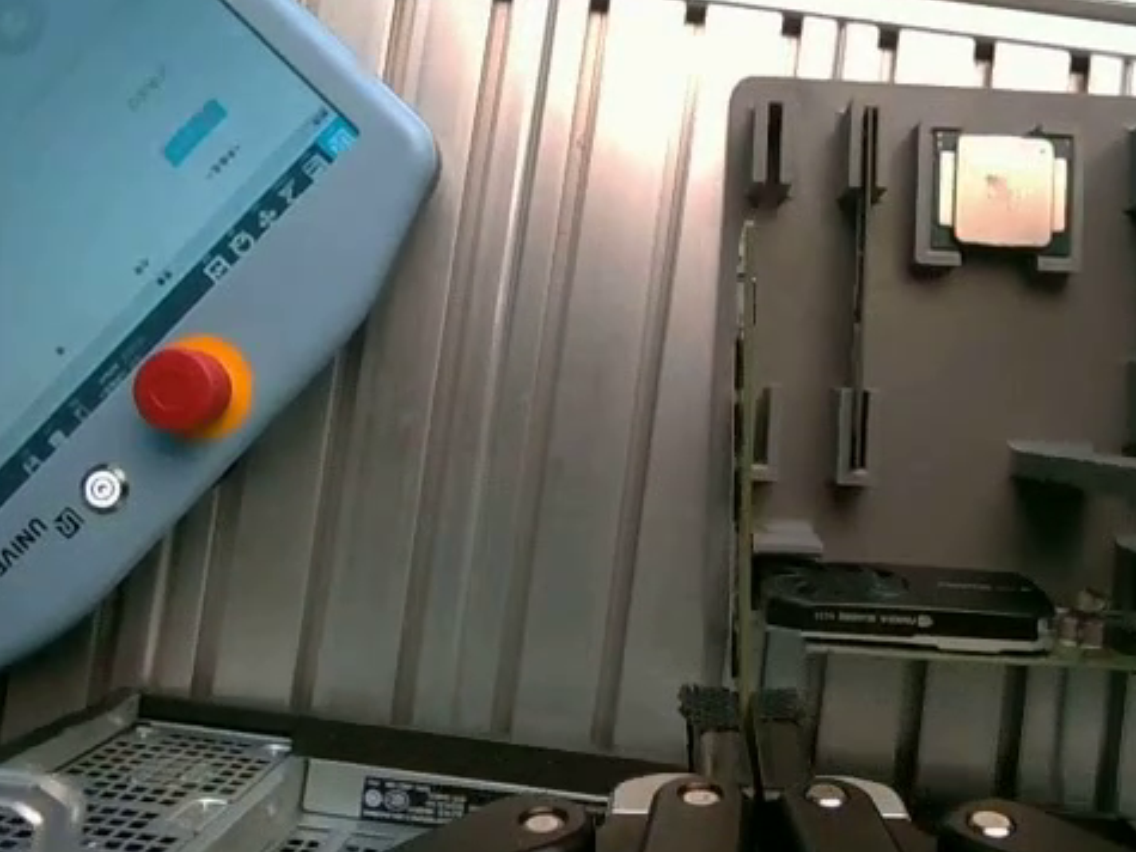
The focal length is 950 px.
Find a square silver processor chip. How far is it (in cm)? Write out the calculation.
Position in the image: (1000, 180)
Edge pixels: (938, 191), (1065, 191)
Apparent size = 1065 - 938 = 127 px
Actual size ≈ 4.9 cm
Depth = focal length · actual size / apparent size = 950 · 4.9 / 127 = 36.7 cm
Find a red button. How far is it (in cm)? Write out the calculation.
Position in the image: (182, 388)
Edge pixels: (135, 391), (230, 391)
Apparent size = 230 - 135 = 95 px
Actual size ≈ 3.0 cm
Depth = focal length · actual size / apparent size = 950 · 3.0 / 95 = 30.0 cm
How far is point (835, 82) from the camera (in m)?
0.377
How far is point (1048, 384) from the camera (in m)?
0.368
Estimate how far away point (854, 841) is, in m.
0.098
